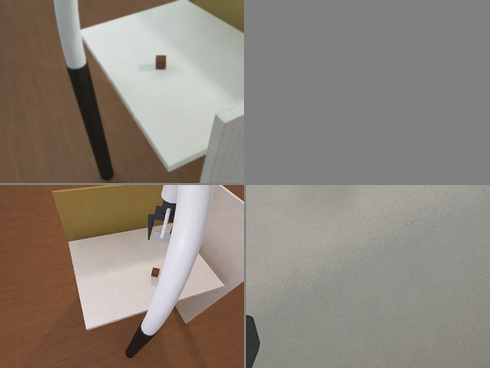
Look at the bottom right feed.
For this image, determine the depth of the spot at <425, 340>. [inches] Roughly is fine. 20
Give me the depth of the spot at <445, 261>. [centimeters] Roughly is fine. 42
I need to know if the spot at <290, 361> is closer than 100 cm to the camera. Yep
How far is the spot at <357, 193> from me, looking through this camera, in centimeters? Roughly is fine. 38
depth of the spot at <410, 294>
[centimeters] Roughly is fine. 45
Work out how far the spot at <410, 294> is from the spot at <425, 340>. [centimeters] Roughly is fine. 8
